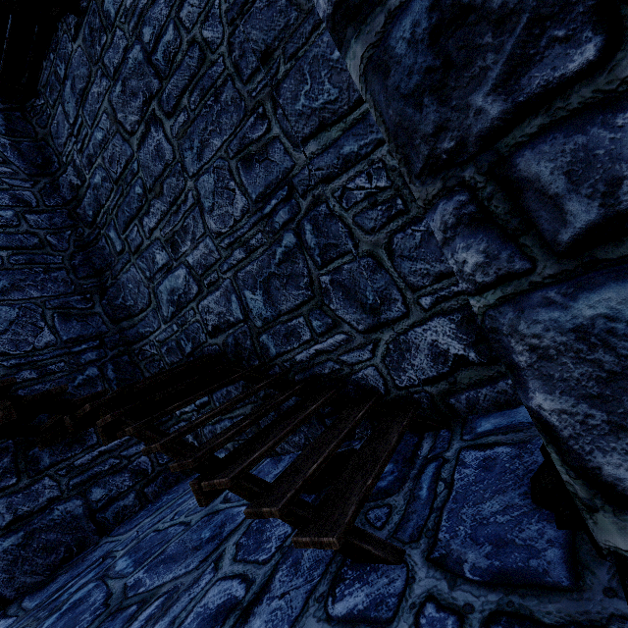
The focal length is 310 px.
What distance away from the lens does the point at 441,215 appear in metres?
1.21

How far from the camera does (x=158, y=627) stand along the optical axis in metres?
2.05

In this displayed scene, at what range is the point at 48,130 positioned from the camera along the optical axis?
5.88 m

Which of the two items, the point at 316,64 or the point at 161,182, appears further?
the point at 161,182

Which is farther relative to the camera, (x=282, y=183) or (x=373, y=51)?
(x=282, y=183)

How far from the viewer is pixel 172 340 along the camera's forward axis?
16.7ft

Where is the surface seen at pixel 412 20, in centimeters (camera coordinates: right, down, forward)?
(34, -102, 109)

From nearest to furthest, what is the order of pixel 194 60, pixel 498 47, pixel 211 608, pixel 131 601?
pixel 498 47 < pixel 211 608 < pixel 131 601 < pixel 194 60

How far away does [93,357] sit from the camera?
209 inches

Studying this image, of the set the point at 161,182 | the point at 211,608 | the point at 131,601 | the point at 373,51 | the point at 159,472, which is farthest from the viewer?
the point at 159,472

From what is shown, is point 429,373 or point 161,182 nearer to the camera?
point 429,373

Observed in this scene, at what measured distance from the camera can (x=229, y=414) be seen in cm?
470

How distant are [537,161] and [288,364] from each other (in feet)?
10.6

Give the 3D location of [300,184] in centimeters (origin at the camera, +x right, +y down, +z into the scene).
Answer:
(-14, -135, 328)

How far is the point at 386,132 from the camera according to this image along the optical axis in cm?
129

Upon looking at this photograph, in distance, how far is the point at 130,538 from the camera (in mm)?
3922

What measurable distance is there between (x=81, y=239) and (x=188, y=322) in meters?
3.02

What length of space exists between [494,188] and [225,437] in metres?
2.42

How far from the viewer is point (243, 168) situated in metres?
3.63

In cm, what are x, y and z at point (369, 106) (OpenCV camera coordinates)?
(23, -87, 132)

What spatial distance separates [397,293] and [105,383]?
5.08m

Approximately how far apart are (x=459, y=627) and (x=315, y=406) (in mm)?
1841

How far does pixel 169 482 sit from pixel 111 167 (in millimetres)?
5307
